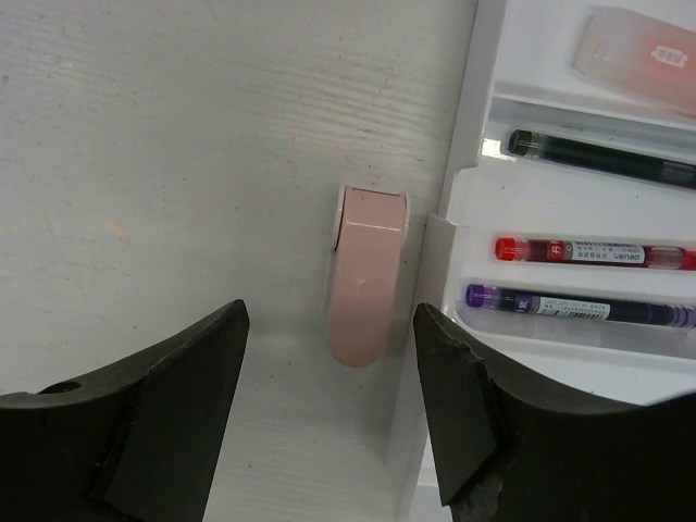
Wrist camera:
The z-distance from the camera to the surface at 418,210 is 179 millimetres.
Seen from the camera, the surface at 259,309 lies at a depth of 189 millimetres.
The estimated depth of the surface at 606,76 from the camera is 154 millimetres.
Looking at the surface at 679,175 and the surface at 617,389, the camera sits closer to the surface at 679,175.
